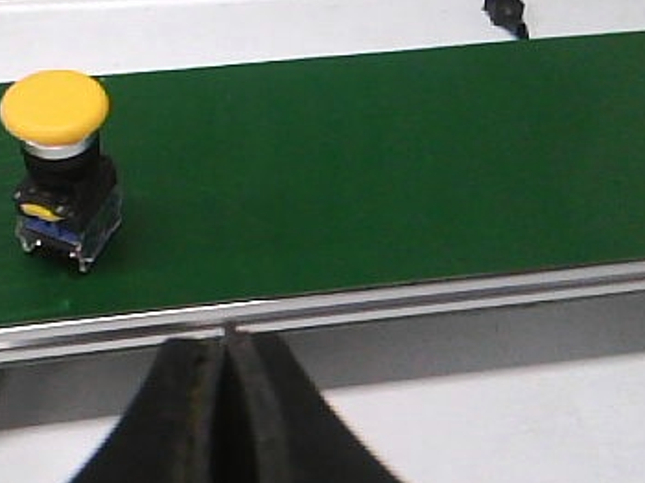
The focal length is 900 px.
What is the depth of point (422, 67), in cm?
46.1
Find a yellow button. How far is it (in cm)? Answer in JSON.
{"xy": [54, 107], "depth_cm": 32.0}
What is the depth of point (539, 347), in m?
0.425
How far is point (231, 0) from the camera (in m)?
0.622
